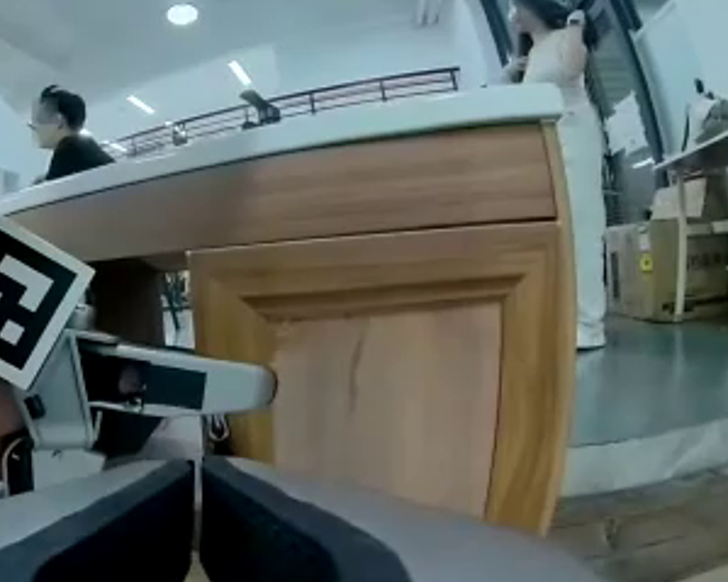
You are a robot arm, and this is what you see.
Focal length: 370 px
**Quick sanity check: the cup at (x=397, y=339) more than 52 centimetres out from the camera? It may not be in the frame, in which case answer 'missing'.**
missing

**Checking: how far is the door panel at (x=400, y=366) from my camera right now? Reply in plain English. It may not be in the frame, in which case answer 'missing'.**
The door panel at (x=400, y=366) is at a depth of 30.1 centimetres.

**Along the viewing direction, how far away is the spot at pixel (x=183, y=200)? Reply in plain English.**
The spot at pixel (x=183, y=200) sits 28.3 centimetres from the camera.

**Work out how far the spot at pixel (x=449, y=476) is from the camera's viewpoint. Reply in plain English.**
Along the camera's viewing axis, the spot at pixel (x=449, y=476) is 31.1 centimetres out.

